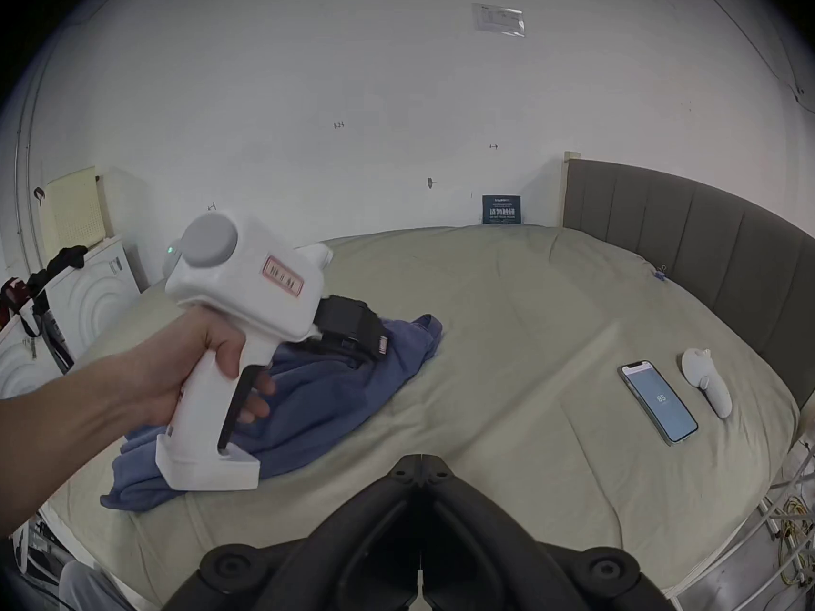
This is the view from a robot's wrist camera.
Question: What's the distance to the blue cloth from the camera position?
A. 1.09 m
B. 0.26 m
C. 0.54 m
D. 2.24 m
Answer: B.

